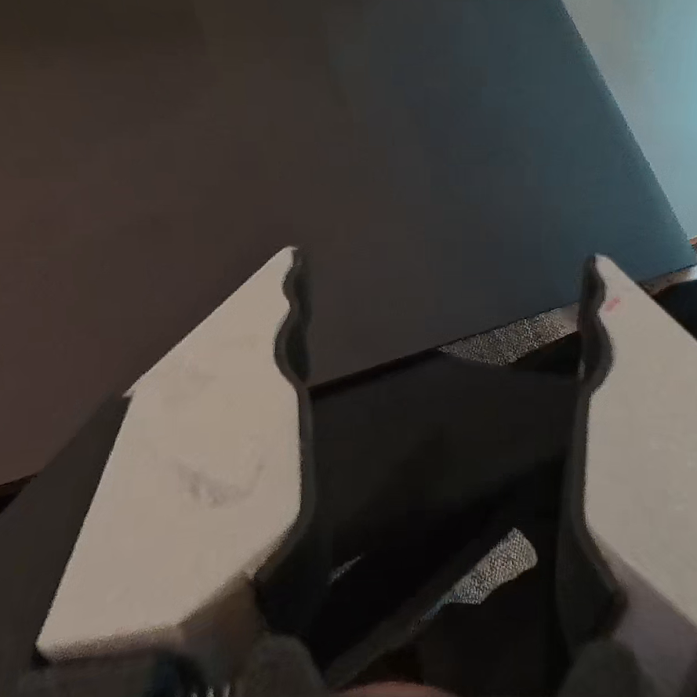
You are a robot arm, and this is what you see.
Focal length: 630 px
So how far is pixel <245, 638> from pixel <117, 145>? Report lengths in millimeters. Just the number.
324
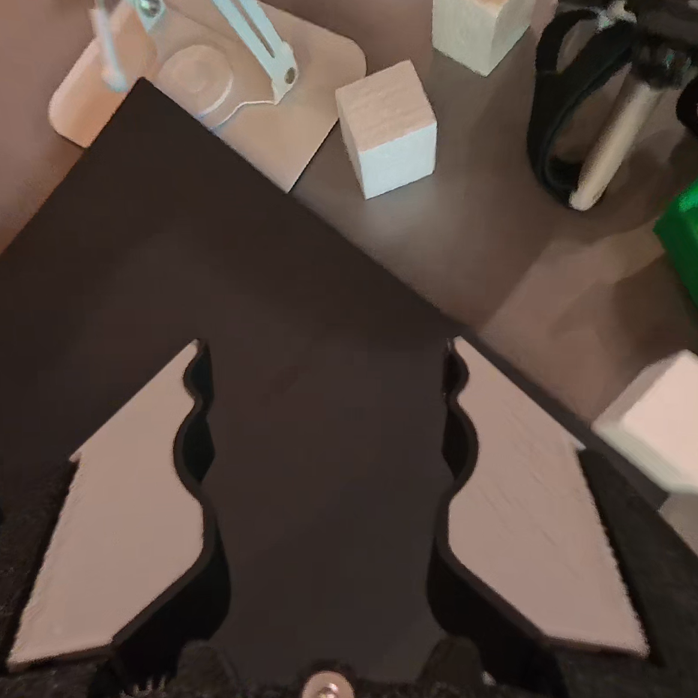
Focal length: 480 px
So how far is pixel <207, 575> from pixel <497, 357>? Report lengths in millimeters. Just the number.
257
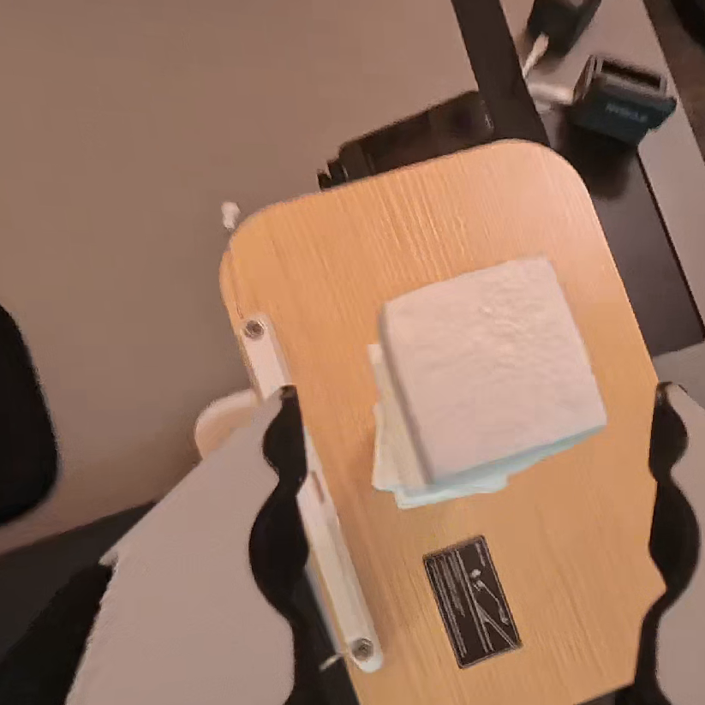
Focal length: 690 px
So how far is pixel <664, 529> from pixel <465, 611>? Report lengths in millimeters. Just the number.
313
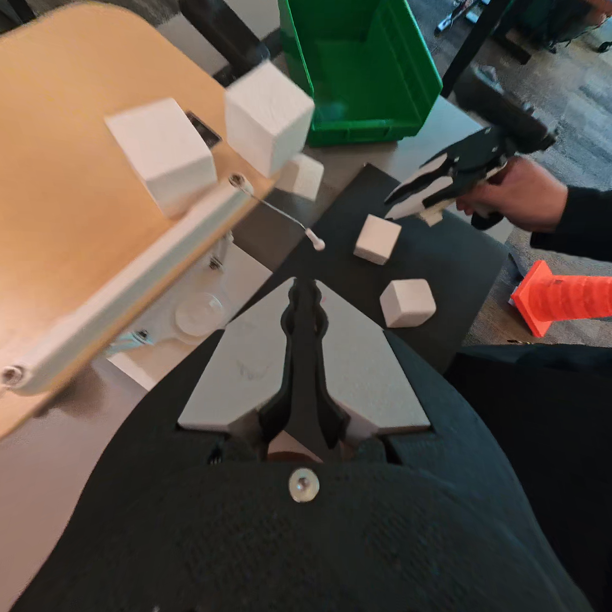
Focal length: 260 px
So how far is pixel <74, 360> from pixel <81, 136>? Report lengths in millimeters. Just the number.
177
